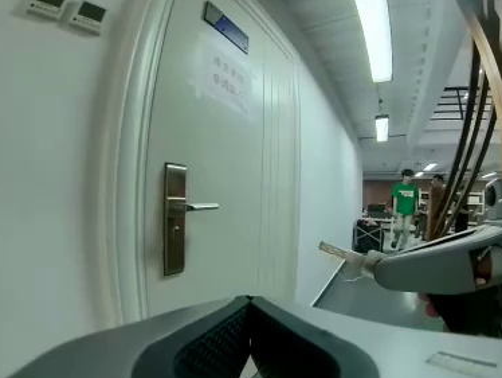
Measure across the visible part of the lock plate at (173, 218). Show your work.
Real size: about 32.5 cm
Opposite edges: (175, 275), (176, 164)
Size in the image = sqrt((176 - 175)^2 + (275 - 164)^2) = 111 px
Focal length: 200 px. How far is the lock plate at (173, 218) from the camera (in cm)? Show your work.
Distance = focal length * real size / size in the image = 200 * 32.5 / 111 = 58.6 cm
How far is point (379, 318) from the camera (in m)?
1.522
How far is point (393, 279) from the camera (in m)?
0.123
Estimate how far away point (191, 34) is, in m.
0.559
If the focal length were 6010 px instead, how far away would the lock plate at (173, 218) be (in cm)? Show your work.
Distance = focal length * real size / size in the image = 6010 * 32.5 / 111 = 1759.7 cm
